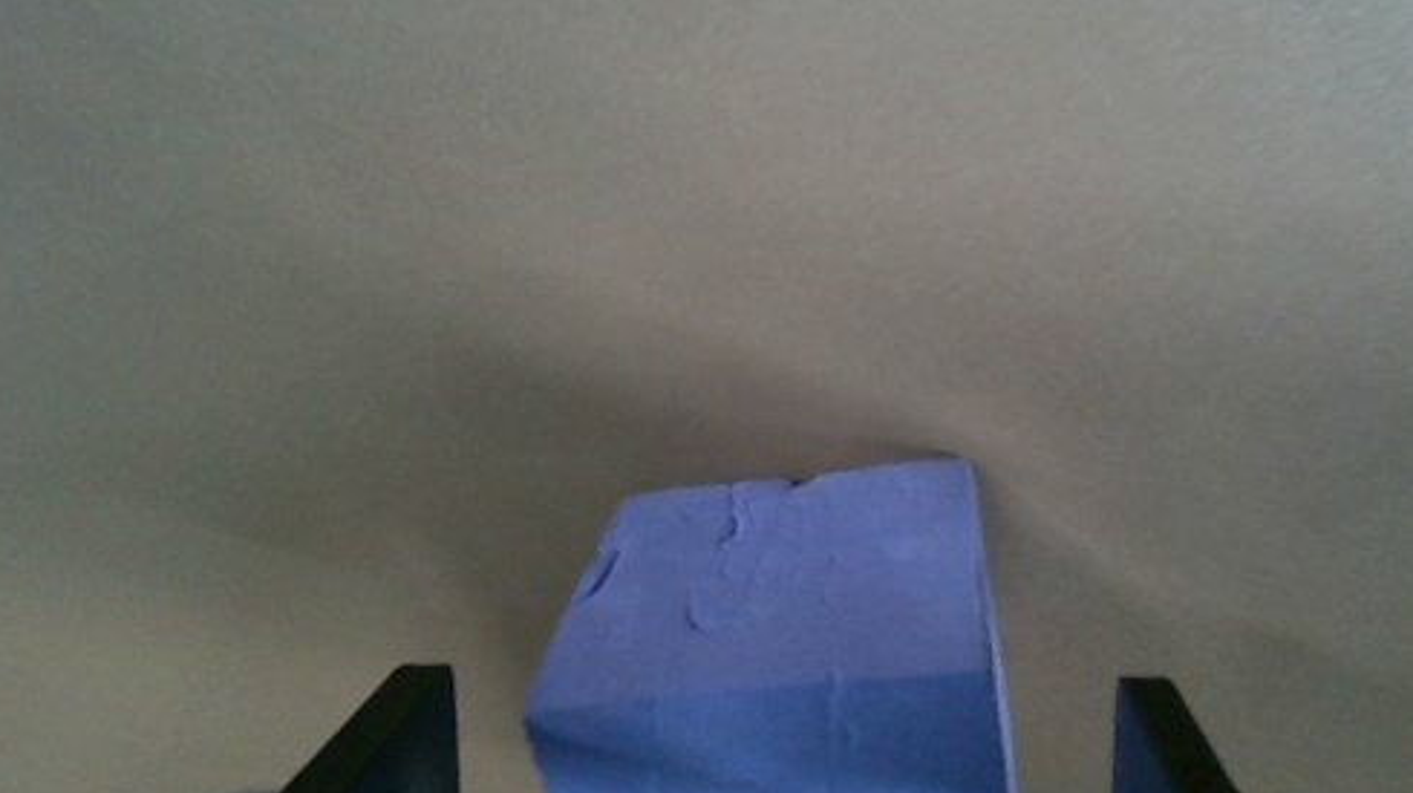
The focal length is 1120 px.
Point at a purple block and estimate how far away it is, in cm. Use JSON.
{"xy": [768, 707], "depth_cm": 13.4}
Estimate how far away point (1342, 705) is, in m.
0.200
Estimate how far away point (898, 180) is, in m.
0.173
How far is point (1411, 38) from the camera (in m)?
0.164
